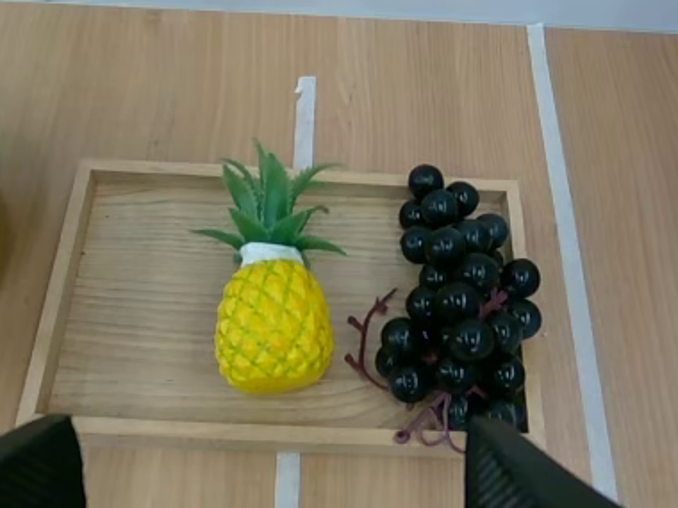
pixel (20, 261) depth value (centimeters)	40
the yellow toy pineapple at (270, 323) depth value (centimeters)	32
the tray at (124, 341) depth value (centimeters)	37
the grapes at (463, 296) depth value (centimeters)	33
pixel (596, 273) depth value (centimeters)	41
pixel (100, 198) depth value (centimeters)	41
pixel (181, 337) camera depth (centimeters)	38
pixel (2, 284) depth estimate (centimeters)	40
